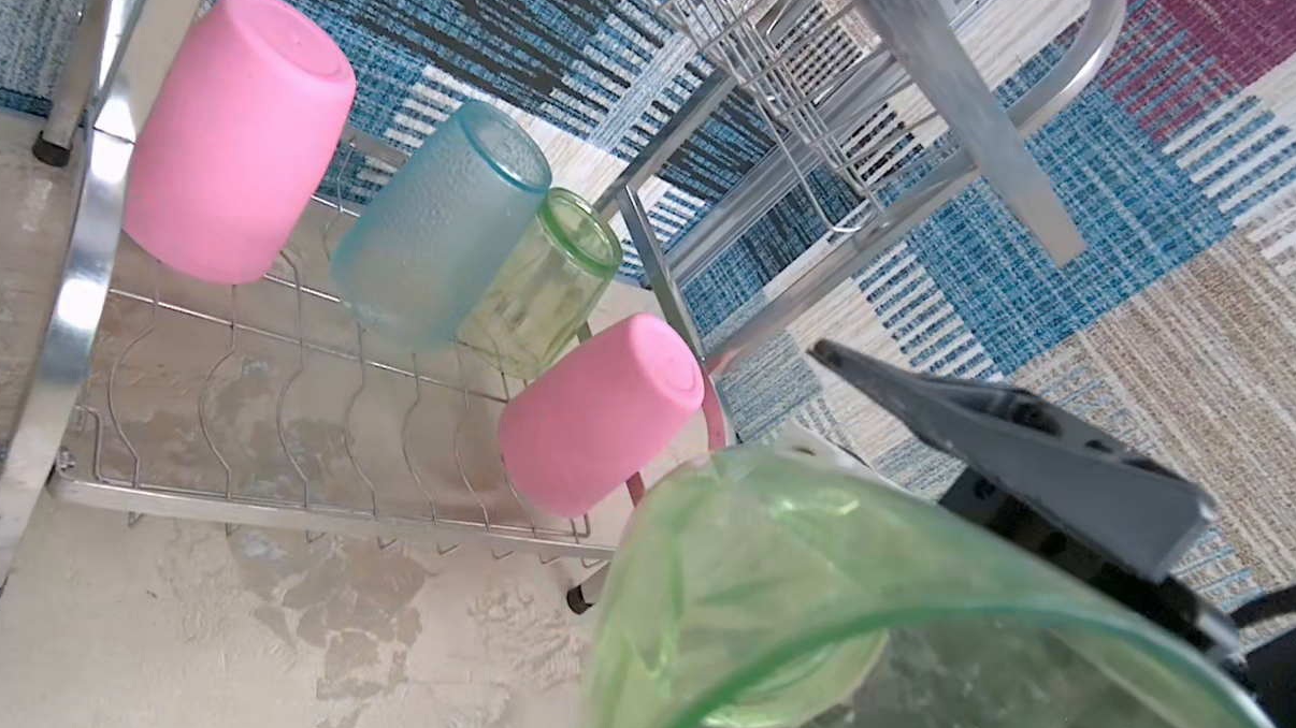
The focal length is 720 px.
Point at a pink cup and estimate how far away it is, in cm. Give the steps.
Pixel: (236, 147)
Opposite edges: (177, 269), (298, 12)
Apparent size = √((298 − 177)² + (269 − 12)²) = 284 px
Actual size ≈ 11.8 cm
Distance from the camera = focal length × actual size ÷ apparent size = 720 × 11.8 ÷ 284 = 29.9 cm
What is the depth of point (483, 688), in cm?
38.5
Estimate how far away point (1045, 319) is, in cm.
64.3
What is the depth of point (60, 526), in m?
0.291
